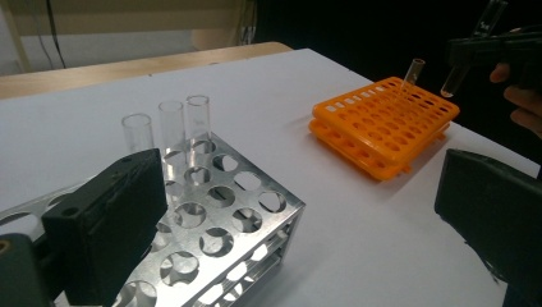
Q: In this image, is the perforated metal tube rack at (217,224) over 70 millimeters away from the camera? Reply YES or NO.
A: YES
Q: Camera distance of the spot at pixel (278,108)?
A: roughly 42.7 centimeters
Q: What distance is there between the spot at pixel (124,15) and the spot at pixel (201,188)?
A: roughly 157.9 centimeters
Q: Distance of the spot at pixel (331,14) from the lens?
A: roughly 128.1 centimeters
